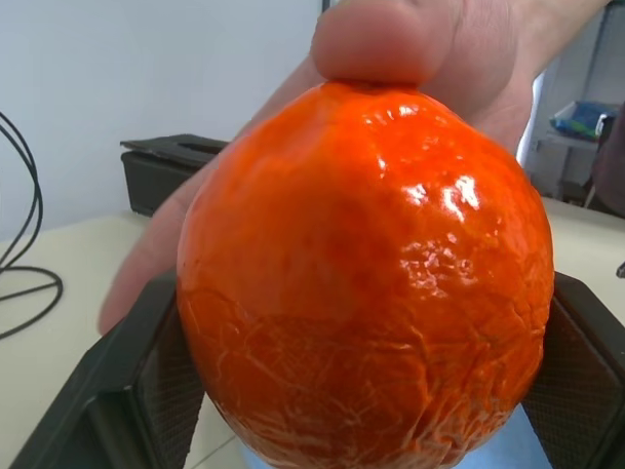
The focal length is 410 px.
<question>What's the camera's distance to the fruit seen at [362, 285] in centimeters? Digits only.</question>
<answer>5.5</answer>
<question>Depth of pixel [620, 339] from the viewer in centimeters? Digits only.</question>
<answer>6.2</answer>
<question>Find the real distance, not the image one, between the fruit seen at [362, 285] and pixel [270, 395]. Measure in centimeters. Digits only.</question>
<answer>2.3</answer>
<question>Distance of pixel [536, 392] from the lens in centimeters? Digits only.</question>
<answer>7.5</answer>
